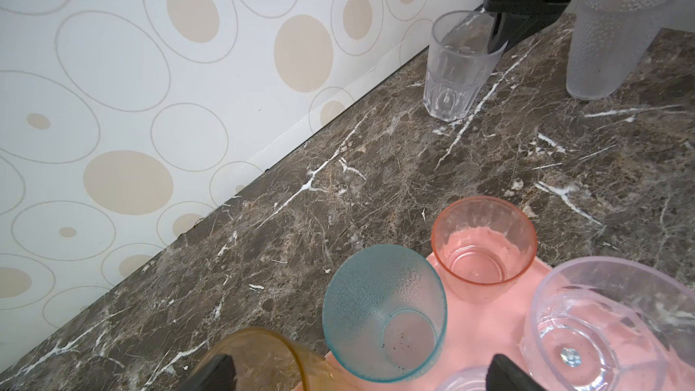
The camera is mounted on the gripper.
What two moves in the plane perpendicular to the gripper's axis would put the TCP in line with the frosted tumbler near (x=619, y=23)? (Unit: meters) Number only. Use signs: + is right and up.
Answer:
[0.263, 0.140]
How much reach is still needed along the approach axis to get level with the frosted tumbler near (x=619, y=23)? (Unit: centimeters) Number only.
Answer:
25.0
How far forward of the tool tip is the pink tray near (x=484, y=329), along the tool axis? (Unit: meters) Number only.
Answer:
0.107
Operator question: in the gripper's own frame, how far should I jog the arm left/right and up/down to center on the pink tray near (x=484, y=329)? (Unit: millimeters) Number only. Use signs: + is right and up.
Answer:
[115, -99]
